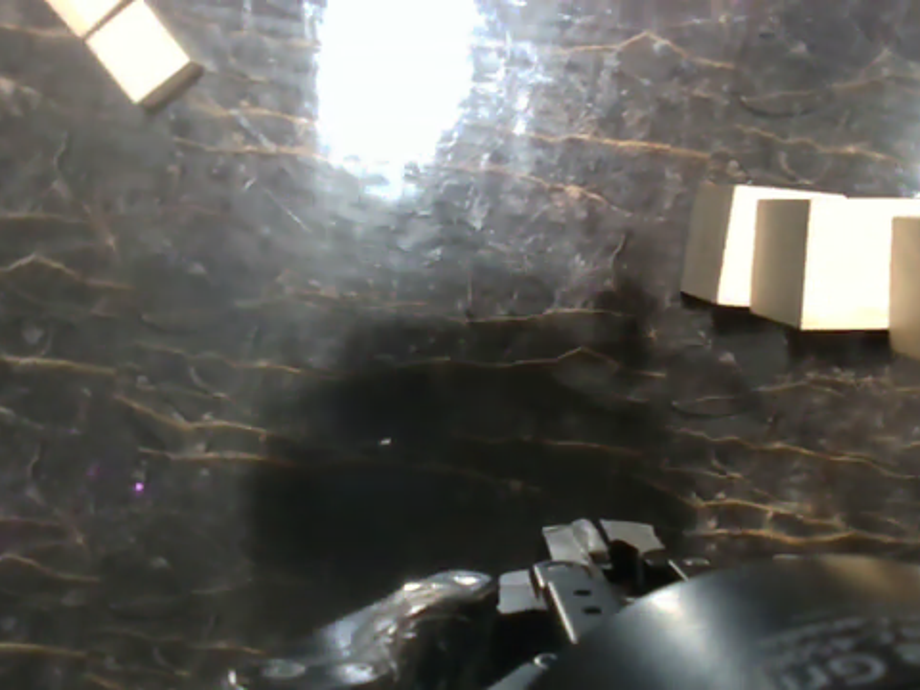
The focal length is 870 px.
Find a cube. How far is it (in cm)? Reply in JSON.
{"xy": [821, 278], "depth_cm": 32.2}
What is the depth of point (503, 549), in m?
0.439
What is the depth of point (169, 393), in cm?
41.4
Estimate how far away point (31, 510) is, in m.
0.422
